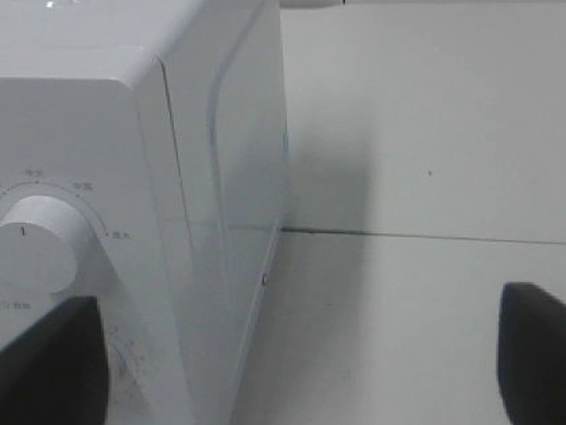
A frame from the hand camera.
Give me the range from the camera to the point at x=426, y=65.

Approximately 775 millimetres.

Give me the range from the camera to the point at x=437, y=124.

Approximately 654 millimetres.

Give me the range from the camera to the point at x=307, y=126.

Approximately 656 millimetres.

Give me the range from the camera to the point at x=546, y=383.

Approximately 107 millimetres.

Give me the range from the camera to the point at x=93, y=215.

Approximately 270 millimetres.

